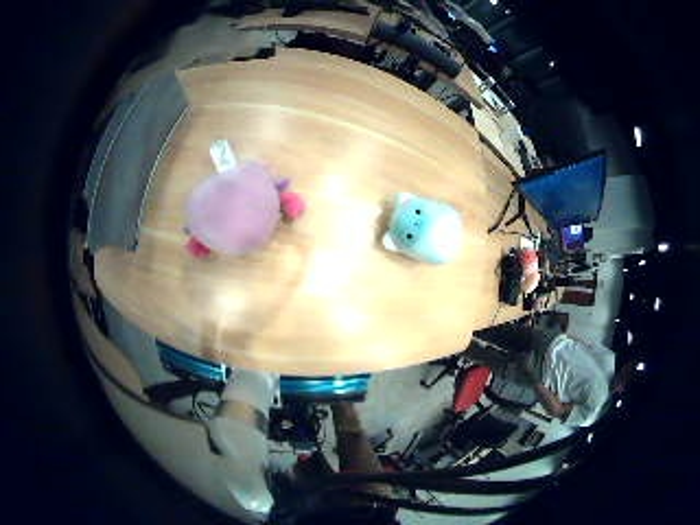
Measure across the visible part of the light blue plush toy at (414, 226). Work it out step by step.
True span ≈ 11.4 cm
Edge pixels: (390, 219), (459, 239)
Apparent span = √((459 - 390)² + (239 - 219)²) = 72 px
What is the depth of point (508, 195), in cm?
55.4
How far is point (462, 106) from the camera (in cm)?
60.8
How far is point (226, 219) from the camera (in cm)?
14.1
